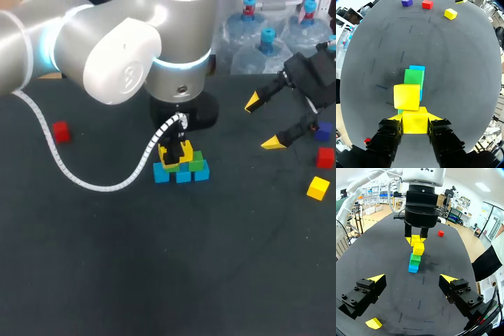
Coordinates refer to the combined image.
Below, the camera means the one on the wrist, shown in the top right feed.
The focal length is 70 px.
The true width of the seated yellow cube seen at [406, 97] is 3.2 cm.
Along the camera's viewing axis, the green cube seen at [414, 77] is 11.4 cm out.
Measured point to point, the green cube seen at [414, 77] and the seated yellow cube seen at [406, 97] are 4.0 cm apart.
